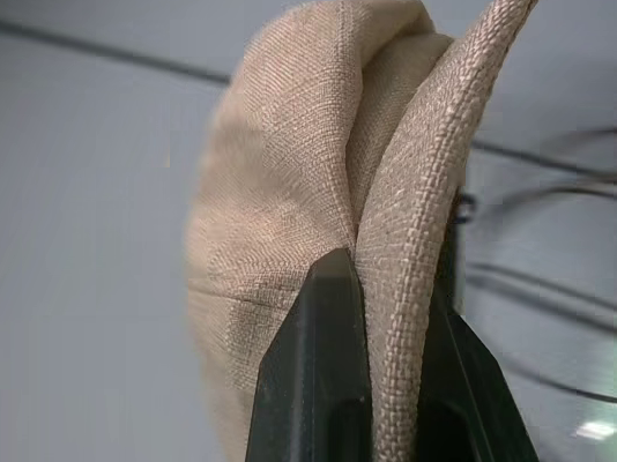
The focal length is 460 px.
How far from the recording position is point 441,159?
0.206ft

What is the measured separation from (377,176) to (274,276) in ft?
0.110

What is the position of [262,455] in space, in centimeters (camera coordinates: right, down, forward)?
(-0.6, 2.8, 5.7)

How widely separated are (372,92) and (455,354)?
0.236ft

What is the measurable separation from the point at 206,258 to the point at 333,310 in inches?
2.61

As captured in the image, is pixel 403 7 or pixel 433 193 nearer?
pixel 433 193

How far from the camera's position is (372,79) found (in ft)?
0.376

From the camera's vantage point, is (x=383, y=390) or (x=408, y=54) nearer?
(x=383, y=390)

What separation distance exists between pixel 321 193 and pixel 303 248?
1.3 centimetres

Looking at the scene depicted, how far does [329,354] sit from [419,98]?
0.053 metres

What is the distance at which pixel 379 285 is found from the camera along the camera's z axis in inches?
2.71

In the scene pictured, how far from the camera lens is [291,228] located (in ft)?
0.360

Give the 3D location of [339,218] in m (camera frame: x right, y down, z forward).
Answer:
(0.007, -0.003, 0.101)

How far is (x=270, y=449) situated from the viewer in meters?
0.057

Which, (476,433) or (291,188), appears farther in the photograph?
(291,188)

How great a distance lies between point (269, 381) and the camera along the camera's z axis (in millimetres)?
64

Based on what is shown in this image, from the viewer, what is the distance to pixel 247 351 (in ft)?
0.359

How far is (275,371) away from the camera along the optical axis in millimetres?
64

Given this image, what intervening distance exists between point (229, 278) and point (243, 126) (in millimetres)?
42

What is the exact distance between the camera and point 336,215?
10.1 centimetres

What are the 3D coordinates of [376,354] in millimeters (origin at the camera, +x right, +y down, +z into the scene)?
(9, 17, 63)
